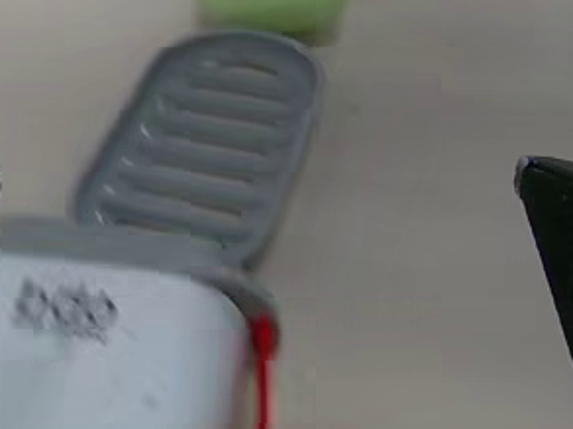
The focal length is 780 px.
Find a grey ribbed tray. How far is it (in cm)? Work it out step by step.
Location: (208, 134)
Edges: (122, 110), (300, 166)
Size in the image = √((300 - 122)² + (166 - 110)²) = 187 px
Physical size ≈ 5.6 cm
Distance from the camera = focal length × physical size / size in the image = 780 × 5.6 / 187 = 23.4 cm
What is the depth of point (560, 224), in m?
0.092
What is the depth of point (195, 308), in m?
0.155
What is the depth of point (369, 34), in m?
0.273
